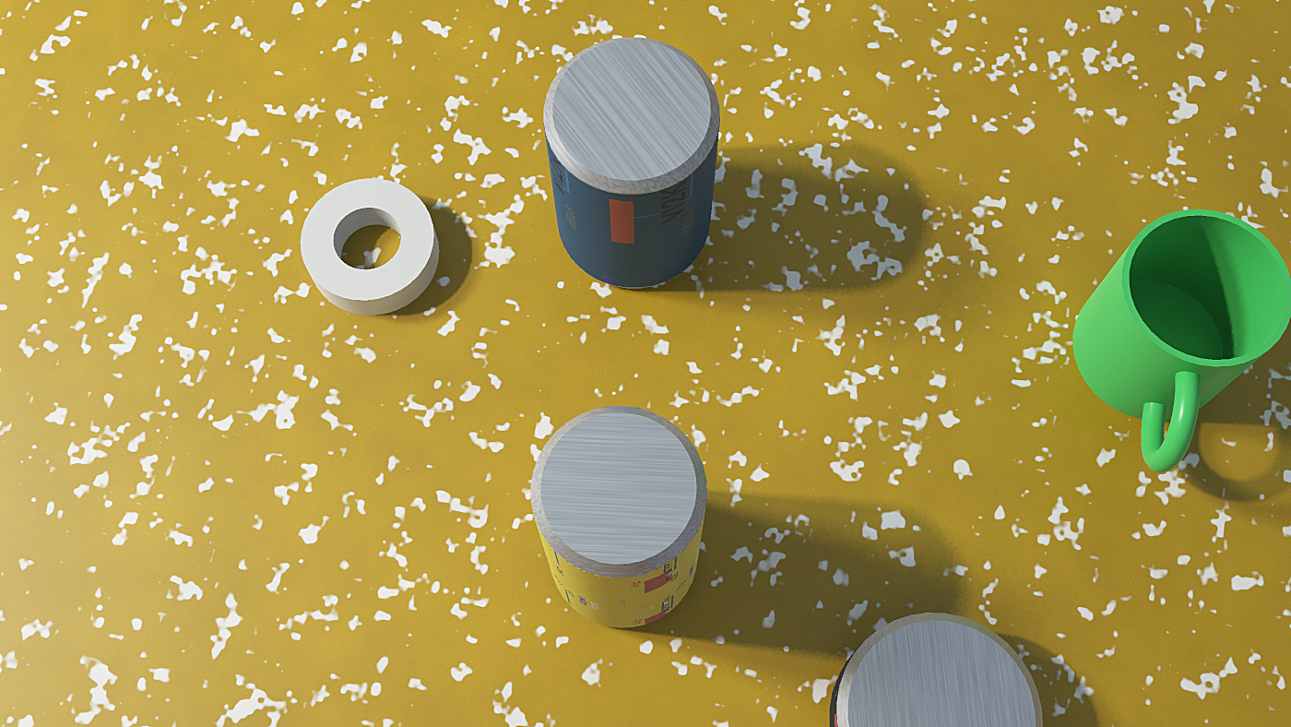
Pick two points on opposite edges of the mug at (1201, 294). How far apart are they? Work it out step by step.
Real size ≈ 10.1 cm
Endpoints: (1111, 406), (1255, 229)
Apparent size = √((1255 − 1111)² + (406 − 229)²) = 228 px
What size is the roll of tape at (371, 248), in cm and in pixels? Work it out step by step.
Real size ≈ 6.6 cm
Endpoints: (340, 186), (401, 307)
Apparent size = √((401 − 340)² + (307 − 186)²) = 136 px
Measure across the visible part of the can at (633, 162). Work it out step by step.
Real size ≈ 7.0 cm
Endpoints: (549, 162), (716, 162)
Apparent size = 716 − 549 = 167 px
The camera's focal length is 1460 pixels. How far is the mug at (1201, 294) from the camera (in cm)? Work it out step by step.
Distance = focal length × real size ÷ apparent size = 1460 × 10.1 ÷ 228 = 64.7 cm
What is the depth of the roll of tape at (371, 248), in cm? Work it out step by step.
Distance = focal length × real size ÷ apparent size = 1460 × 6.6 ÷ 136 = 70.9 cm
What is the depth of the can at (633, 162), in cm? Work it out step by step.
Distance = focal length × real size ÷ apparent size = 1460 × 7.0 ÷ 167 = 61.2 cm
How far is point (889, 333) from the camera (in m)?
0.693
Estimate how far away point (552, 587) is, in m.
0.653
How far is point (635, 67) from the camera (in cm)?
61.6
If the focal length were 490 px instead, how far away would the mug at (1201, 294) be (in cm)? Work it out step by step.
Distance = focal length × real size ÷ apparent size = 490 × 10.1 ÷ 228 = 21.7 cm
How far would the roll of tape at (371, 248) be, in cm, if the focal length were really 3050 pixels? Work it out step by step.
Distance = focal length × real size ÷ apparent size = 3050 × 6.6 ÷ 136 = 148.0 cm
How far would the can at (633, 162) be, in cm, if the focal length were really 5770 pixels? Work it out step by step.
Distance = focal length × real size ÷ apparent size = 5770 × 7.0 ÷ 167 = 241.9 cm
